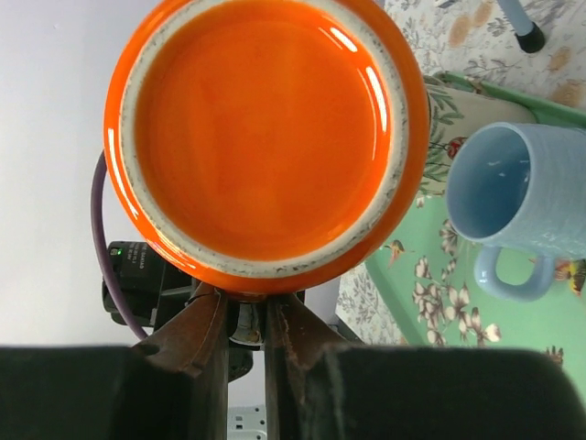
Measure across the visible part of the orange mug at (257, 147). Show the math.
Real size ≈ 7.6 cm
Edges: (105, 147), (427, 147)
Apparent size = 427 − 105 = 322 px
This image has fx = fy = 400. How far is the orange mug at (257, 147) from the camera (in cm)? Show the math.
Distance from the camera = focal length × real size / apparent size = 400 × 7.6 / 322 = 9.4 cm
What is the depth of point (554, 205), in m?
0.257
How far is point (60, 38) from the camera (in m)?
0.695
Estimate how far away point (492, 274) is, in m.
0.299
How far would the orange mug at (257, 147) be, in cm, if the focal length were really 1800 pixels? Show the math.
Distance from the camera = focal length × real size / apparent size = 1800 × 7.6 / 322 = 42.5 cm
